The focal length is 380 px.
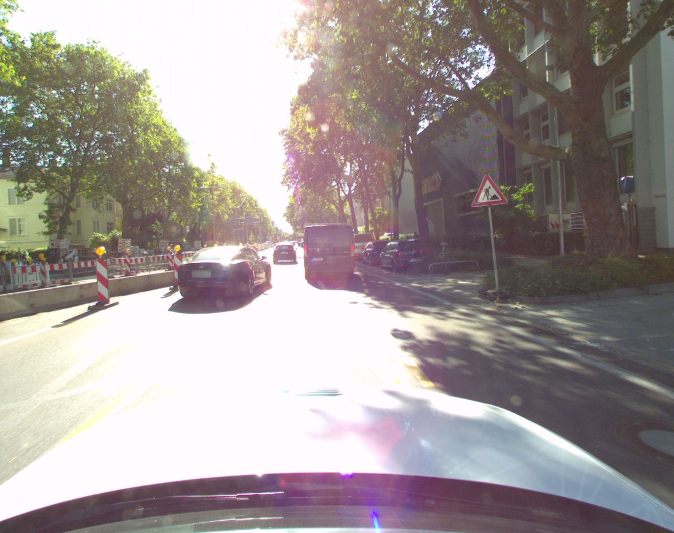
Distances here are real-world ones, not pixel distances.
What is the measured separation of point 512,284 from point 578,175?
10.9 feet

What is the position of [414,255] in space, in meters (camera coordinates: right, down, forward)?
(3.34, -0.54, 17.33)

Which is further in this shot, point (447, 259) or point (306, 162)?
point (306, 162)

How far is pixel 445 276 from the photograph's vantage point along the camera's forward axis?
1467 centimetres

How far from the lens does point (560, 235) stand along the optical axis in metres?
18.1

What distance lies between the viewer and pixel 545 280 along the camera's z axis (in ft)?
29.3

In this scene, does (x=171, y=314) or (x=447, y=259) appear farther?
(x=447, y=259)

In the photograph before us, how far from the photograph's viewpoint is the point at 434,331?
660cm

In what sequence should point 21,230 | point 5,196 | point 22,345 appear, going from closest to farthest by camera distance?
point 22,345, point 5,196, point 21,230

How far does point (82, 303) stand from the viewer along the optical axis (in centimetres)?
970

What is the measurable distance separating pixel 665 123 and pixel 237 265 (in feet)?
63.9

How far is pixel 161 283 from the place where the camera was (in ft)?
44.3

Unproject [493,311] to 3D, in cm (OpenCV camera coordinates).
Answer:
(320, 89, 836)

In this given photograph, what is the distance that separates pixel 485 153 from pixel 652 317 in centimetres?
2437

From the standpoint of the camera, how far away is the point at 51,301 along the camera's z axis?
894cm

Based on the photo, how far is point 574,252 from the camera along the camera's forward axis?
35.1 ft

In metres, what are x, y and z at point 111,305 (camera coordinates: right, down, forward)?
(-5.72, 0.98, 9.37)

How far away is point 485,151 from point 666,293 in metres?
22.4

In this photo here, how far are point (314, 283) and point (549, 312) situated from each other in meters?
8.10

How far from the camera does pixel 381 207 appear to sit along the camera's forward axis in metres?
63.5

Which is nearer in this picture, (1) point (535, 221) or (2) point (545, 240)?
(2) point (545, 240)

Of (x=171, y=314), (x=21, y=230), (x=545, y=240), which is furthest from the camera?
(x=21, y=230)

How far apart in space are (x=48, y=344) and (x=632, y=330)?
904 cm
